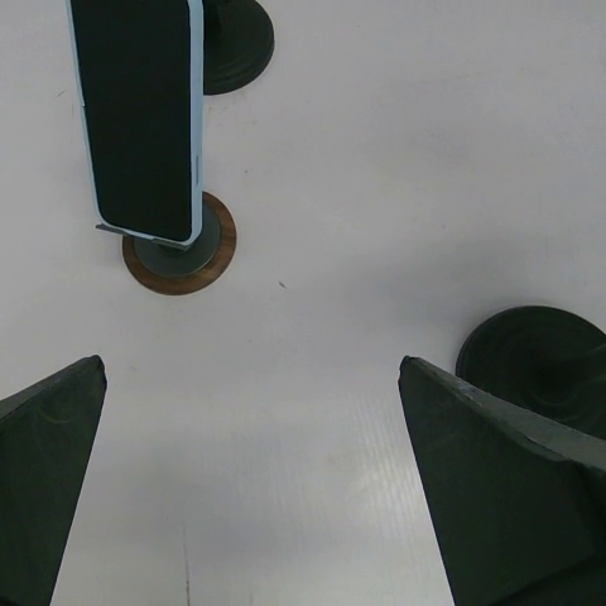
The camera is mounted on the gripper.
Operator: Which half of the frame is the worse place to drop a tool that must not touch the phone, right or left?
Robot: left
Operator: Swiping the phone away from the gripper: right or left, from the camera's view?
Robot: left
